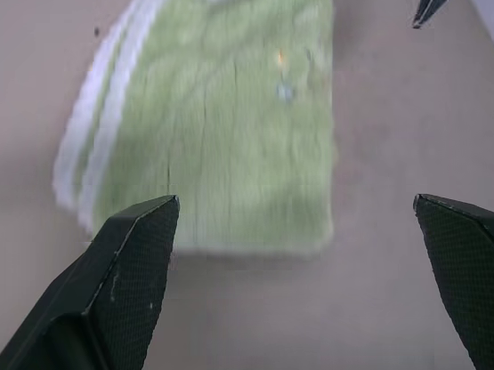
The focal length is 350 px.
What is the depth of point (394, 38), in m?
0.23
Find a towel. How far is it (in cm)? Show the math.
Location: (203, 106)
Endpoints: (74, 105), (330, 108)
Apparent size = sqrt((330 - 74)**2 + (108 - 105)**2) = 256 px
True size ~ 14.7 cm
Distance = focal length * true size / apparent size = 350 * 14.7 / 256 = 20.1 cm
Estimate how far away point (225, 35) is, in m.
0.22
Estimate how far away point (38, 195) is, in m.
0.17
